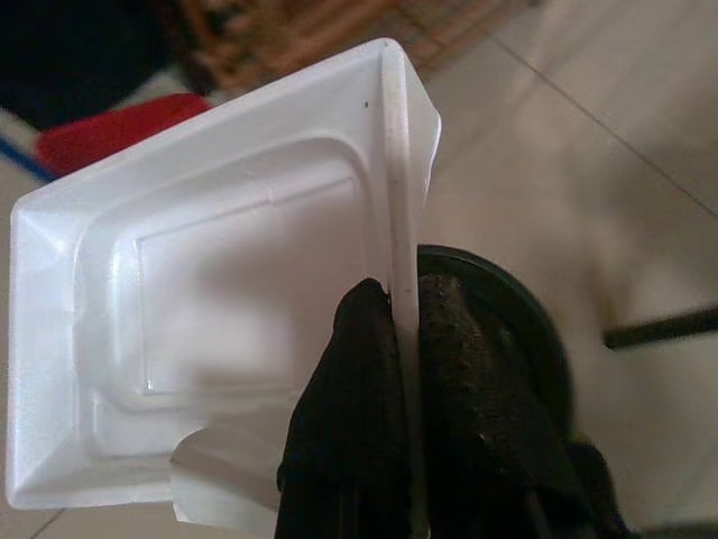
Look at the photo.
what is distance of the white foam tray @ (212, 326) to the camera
About 15.7 cm.

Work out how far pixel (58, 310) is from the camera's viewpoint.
About 17.1 cm.

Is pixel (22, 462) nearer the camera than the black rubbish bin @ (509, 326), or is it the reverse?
Pixel (22, 462).

